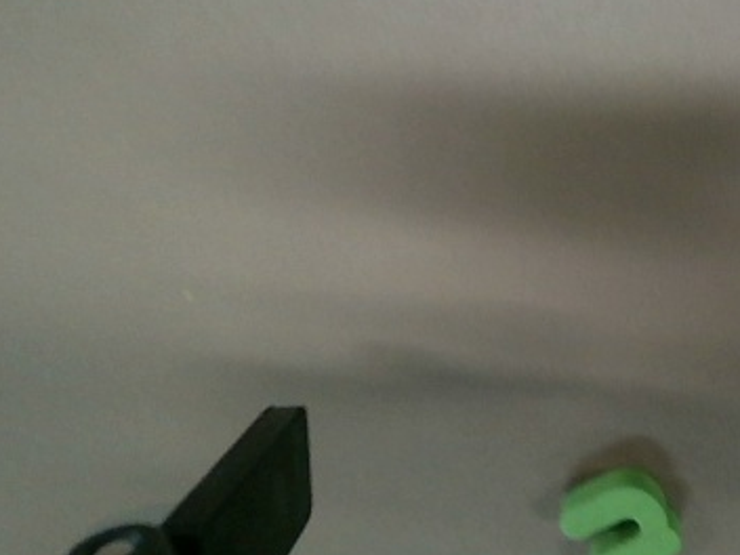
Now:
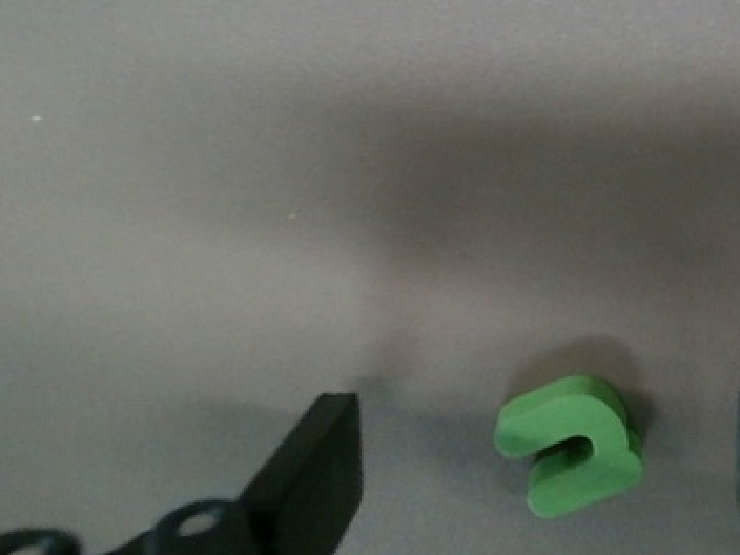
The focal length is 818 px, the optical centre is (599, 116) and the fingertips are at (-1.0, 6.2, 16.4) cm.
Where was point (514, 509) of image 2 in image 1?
out of view
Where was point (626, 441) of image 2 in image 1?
[665, 521]
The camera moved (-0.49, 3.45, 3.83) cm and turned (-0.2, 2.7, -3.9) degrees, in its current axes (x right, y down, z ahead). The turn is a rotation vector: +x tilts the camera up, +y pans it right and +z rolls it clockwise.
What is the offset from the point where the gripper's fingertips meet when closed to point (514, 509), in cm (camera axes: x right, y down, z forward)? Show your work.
In image 1: out of view, so can't triangulate
Depth ≈ 16.9 cm
Right of the camera = (x − centre x) × depth ÷ focal length = (514 − 599) × 16.9 ÷ 818 = -1.8 cm
Down from the camera = (y − centre y) × depth ÷ focal length = (509 − 116) × 16.9 ÷ 818 = 8.1 cm
From the fingertips = (right, down, depth) − fingertips = (-1.8, 8.1, 16.9) − (-1.0, 6.2, 16.4) = (-0.8, 1.9, 0.5) cm
Between the fingers? no
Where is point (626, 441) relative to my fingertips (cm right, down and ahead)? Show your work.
In image 1: (665, 521)
Lens distortion: small
Corrected for the turn = (665, 521) rotated by (0.2, -2.7, 3.9) degrees = (599, 519)
Disparity in y = 519 − 441 = 78 px
Pixels from centre = 519 − 116 = 403 px
Depth = (focal length × move down − pixels from centre × move ahead) ÷ disparity = (818 × 3.45 − 403 × 3.83) ÷ 78 = (2822.1 − 1543.49) ÷ 78 = 1278.61 ÷ 78 = 16.4 cm
Right of the camera = (x − centre x) × depth ÷ focal length = (626 − 599) × 16.4 ÷ 818 = 0.5 cm
Down from the camera = (y − centre y) × depth ÷ focal length = (441 − 116) × 16.4 ÷ 818 = 6.5 cm
From the fingertips = (right, down, depth) − fingertips = (0.5, 6.5, 16.4) − (-1.0, 6.2, 16.4) = (1.5, 0.3, 0.0) cm
Between the fingers? yes
